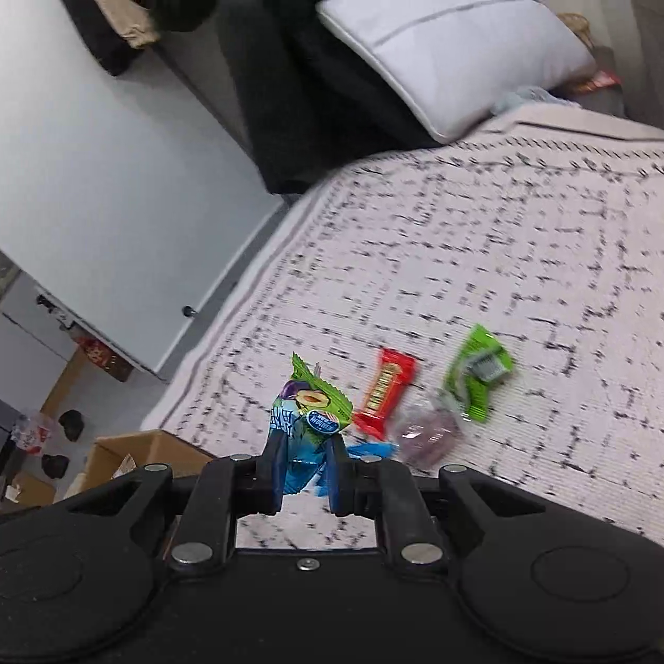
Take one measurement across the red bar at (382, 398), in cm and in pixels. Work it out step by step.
Physical span ≈ 7.0 cm
Endpoints: (367, 434), (402, 352)
Apparent span = √((402 − 367)² + (434 − 352)²) = 89 px
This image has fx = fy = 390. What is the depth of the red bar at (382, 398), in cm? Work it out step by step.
Distance = focal length × physical span ÷ apparent span = 390 × 7.0 ÷ 89 = 30.7 cm
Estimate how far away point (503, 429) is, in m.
0.23
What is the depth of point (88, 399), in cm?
187.7
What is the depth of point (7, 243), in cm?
96.8
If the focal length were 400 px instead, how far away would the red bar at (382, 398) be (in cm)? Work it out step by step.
Distance = focal length × physical span ÷ apparent span = 400 × 7.0 ÷ 89 = 31.5 cm
